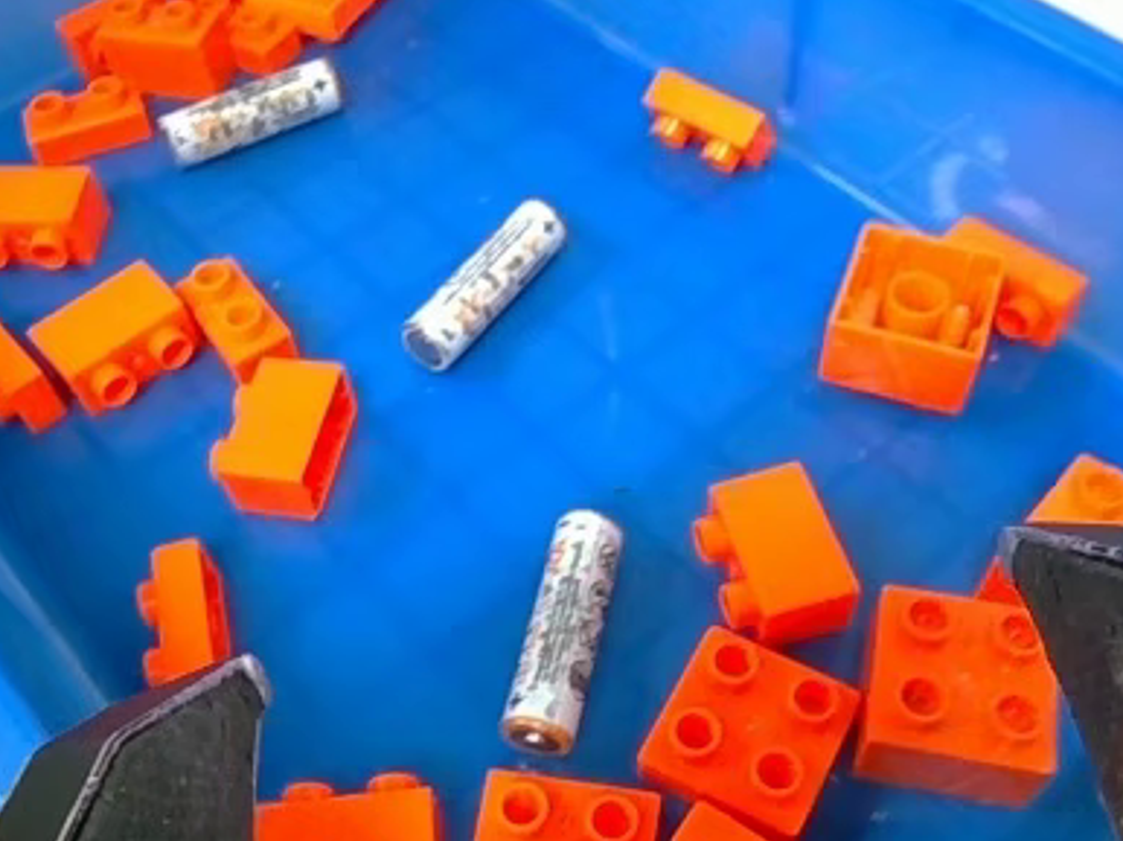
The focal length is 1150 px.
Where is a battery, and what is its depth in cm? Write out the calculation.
Position in the image: (562, 630)
Endpoints: (528, 620), (598, 639)
Span in the image = sqrt((598 - 528)**2 + (639 - 620)**2) = 73 px
Actual span ~ 1.3 cm
Depth = focal length * actual span / span in the image = 1150 * 1.3 / 73 = 20.5 cm
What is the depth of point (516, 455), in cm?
23.8
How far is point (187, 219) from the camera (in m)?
0.28
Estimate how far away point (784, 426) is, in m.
0.24
